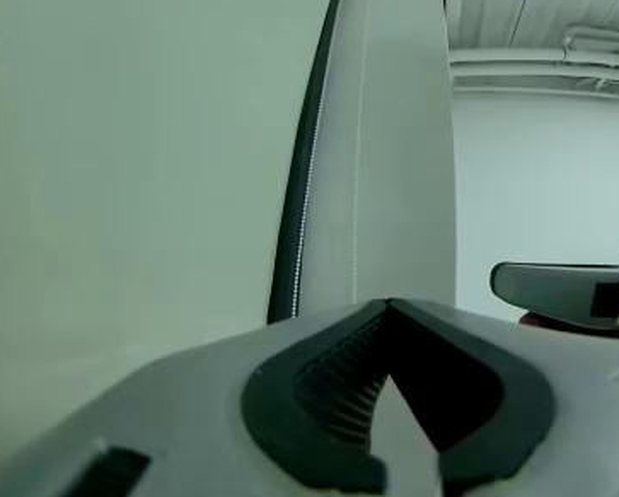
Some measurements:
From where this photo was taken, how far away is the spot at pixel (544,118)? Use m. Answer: 1.253 meters
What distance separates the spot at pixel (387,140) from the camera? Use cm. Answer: 34.8 centimeters
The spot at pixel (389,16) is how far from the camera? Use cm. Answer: 34.1 centimeters
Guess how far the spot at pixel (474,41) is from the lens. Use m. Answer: 1.269 meters
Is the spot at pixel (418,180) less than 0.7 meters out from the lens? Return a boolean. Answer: true
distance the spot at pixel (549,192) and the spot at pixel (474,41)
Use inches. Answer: 52.6 inches
